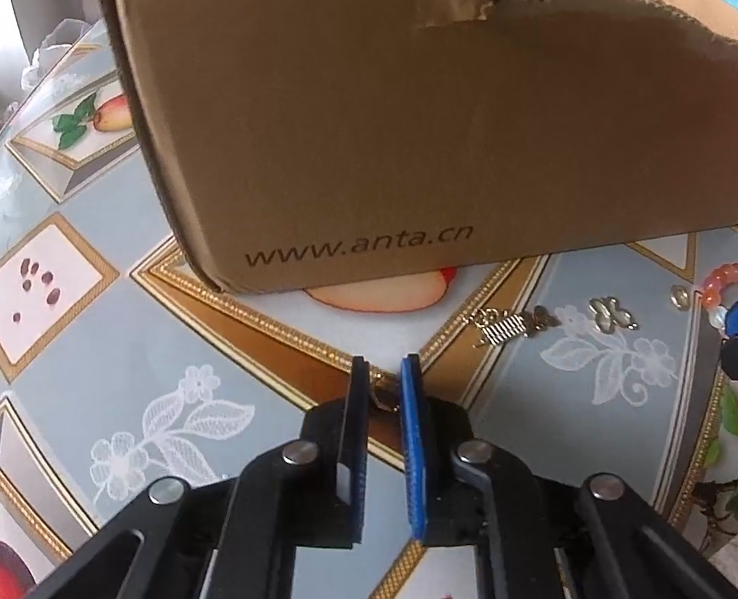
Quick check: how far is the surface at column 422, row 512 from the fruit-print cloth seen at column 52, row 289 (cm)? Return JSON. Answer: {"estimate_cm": 17.1}
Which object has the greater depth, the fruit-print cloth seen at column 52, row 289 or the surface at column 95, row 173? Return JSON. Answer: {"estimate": "surface at column 95, row 173"}
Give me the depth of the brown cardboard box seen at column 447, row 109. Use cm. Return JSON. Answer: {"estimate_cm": 9.8}
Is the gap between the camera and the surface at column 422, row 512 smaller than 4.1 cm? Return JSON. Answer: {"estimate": false}
